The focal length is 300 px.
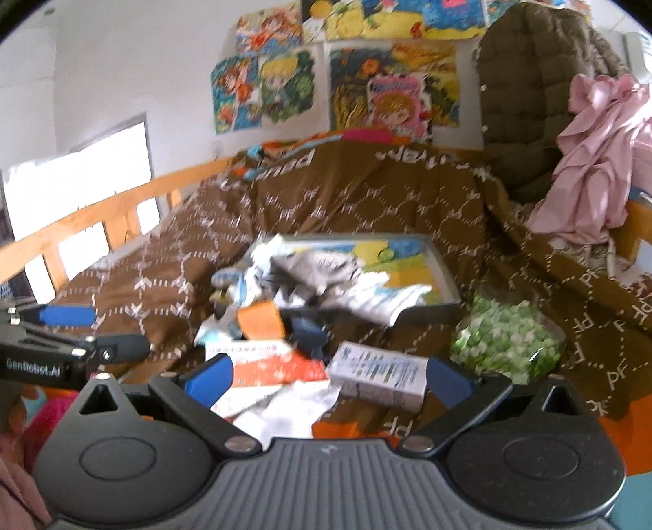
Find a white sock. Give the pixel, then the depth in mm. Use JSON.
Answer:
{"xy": [285, 407], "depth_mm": 279}

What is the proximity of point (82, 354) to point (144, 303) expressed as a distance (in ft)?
1.059

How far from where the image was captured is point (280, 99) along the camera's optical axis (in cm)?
113.5

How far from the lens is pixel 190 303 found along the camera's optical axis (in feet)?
1.493

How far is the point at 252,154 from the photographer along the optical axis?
1.078 m

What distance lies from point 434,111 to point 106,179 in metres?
2.002

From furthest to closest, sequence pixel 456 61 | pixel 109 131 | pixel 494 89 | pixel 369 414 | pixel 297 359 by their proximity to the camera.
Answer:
pixel 109 131
pixel 456 61
pixel 494 89
pixel 297 359
pixel 369 414

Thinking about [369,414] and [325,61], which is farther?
[325,61]

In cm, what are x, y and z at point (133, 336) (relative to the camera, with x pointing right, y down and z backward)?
(-12.7, 3.5, -16.4)

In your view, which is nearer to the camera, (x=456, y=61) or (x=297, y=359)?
(x=297, y=359)

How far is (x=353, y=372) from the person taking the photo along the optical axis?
325 mm

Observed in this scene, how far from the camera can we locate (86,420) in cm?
4.9

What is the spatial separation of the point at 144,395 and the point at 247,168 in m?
1.092

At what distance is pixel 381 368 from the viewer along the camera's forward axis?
32.3 centimetres

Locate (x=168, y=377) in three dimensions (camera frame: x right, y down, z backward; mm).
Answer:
(-52, 30, -85)

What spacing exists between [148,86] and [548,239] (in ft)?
6.227

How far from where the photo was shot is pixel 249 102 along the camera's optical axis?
1165mm

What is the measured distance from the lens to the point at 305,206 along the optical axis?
0.706 metres
